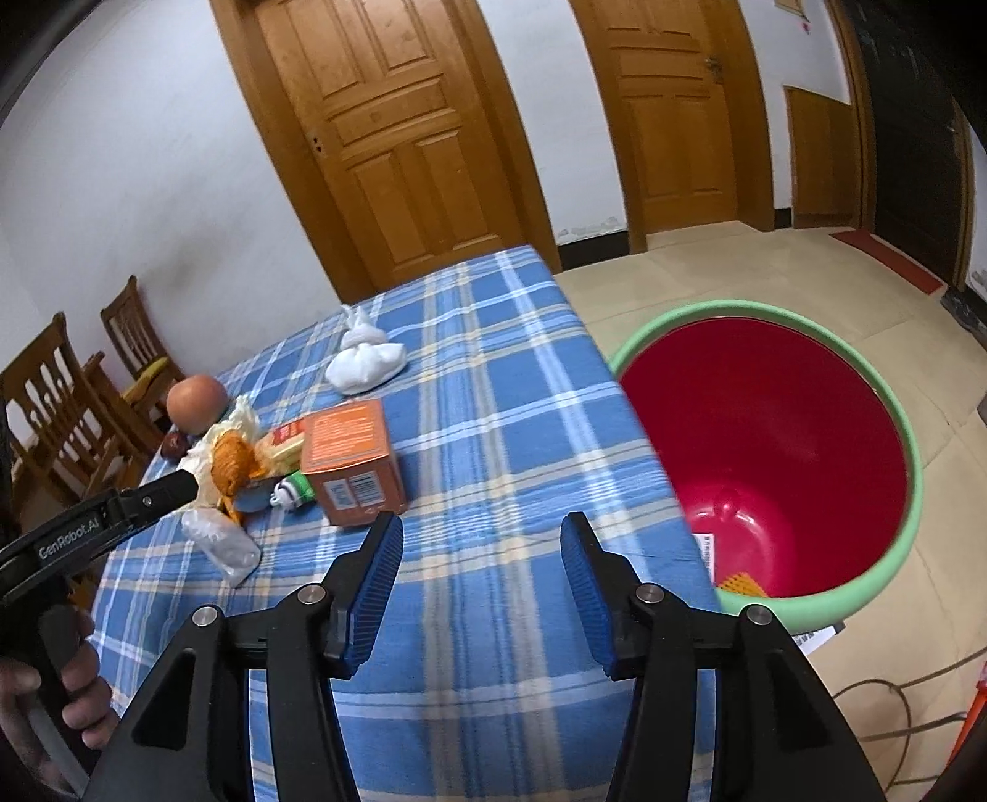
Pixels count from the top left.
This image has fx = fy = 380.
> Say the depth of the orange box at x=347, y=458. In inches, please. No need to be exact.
7 inches
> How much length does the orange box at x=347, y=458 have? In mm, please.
63 millimeters
